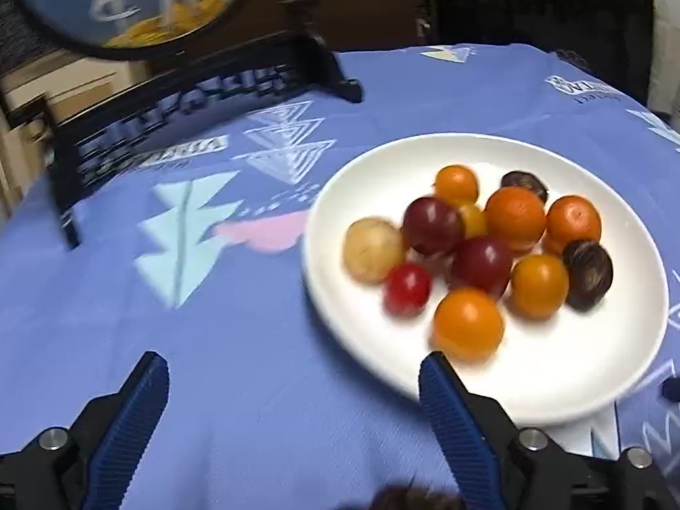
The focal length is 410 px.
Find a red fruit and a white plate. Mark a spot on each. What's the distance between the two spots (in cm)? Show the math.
Red fruit: pixel (405, 295), depth: about 21.8 cm
White plate: pixel (552, 372), depth: about 18.6 cm
Offset across the image: about 9.4 cm
Depth offset = 21.8 - 18.6 = 3.2 cm
Straight-line distance = sqrt(offset across the image^2 + depth offset^2) = sqrt(9.4^2 + 3.2^2) = 9.9 cm
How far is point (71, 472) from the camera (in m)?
0.064
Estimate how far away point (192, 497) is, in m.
0.175
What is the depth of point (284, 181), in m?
0.365
